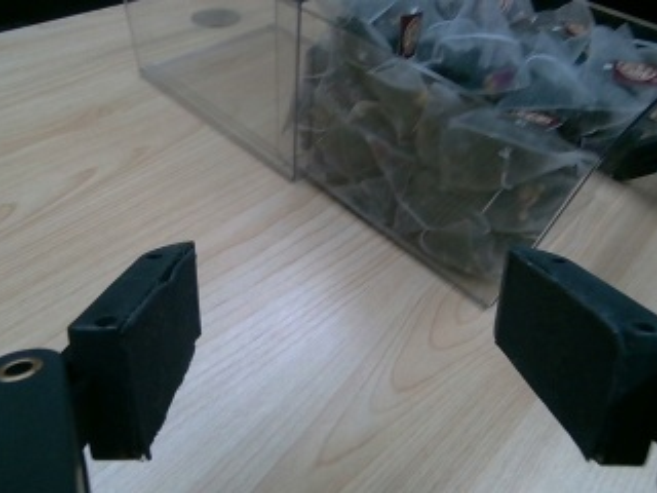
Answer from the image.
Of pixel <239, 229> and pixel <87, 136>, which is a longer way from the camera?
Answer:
It would be pixel <87, 136>.
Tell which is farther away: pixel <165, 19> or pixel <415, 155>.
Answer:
I think pixel <165, 19>.
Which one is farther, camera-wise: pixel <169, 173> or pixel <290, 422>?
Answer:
Pixel <169, 173> is the farther one.
